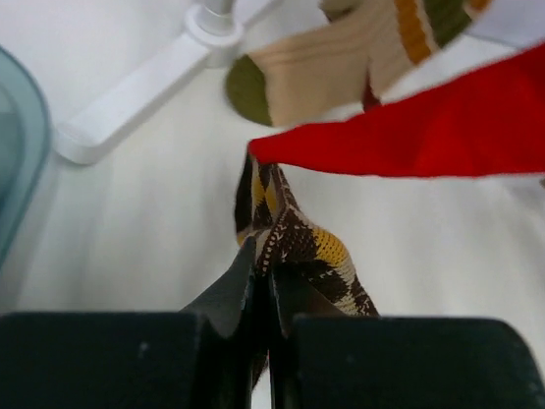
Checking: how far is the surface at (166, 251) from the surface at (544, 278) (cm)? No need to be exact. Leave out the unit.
35
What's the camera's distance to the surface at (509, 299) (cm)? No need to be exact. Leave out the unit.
35
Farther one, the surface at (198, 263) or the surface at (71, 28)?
surface at (71, 28)
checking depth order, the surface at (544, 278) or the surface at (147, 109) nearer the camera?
surface at (147, 109)
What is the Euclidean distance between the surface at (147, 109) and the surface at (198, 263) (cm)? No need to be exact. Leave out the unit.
13
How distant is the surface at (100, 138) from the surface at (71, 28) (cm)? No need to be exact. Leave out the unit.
13
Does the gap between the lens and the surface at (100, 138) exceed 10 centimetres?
Yes.
